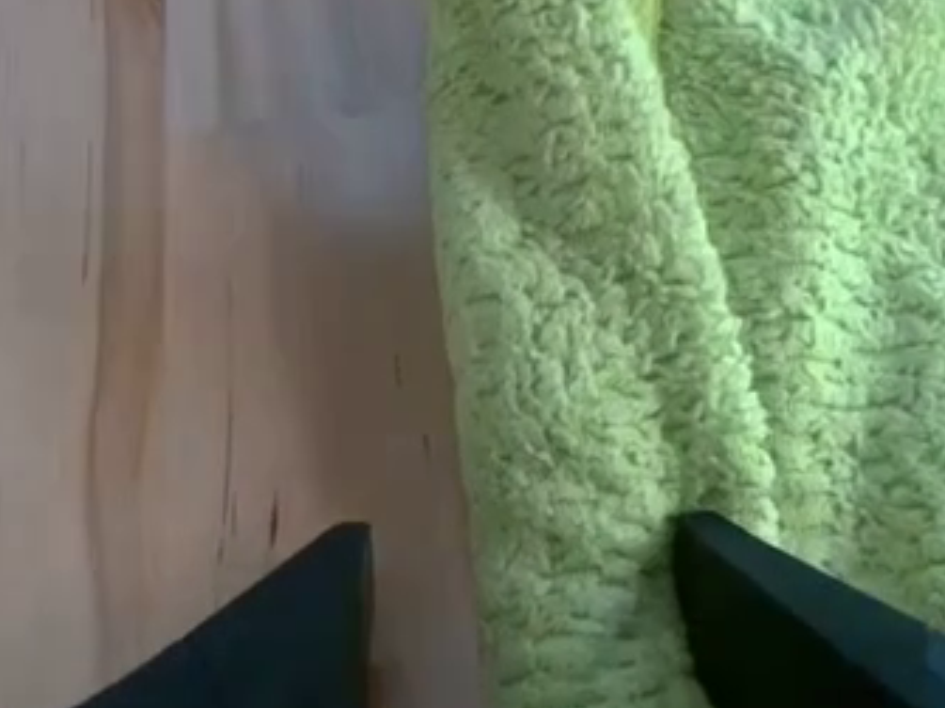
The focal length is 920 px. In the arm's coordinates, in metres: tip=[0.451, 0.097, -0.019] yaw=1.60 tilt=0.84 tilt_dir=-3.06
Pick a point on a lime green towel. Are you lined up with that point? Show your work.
Lime green towel: at (887, 176)
Spot straight below the gripper: (534, 558)
Error right in the image ≈ 0.058 m
Error up in the image ≈ 0.063 m
Image right, in the arm's axes = (cos(yaw), sin(yaw)) = (cos(1.60), sin(1.60)) = (-0.029, 1.000)
Image up, in the arm's axes = (-sin(yaw), cos(yaw)) = (-1.000, -0.029)
Move = error right × image right + error up × image up = 0.058 × (-0.029, 1.000) + 0.063 × (-1.000, -0.029) = (-0.065, 0.056) m
Target = tip + move = (0.451, 0.097) + (-0.065, 0.056) = (0.386, 0.153) m
Distance to move = √((-0.065)² + 0.056²) = 0.086 m
Lined up (within 0.02 m)? 0.086 ≥ 0.02, so no
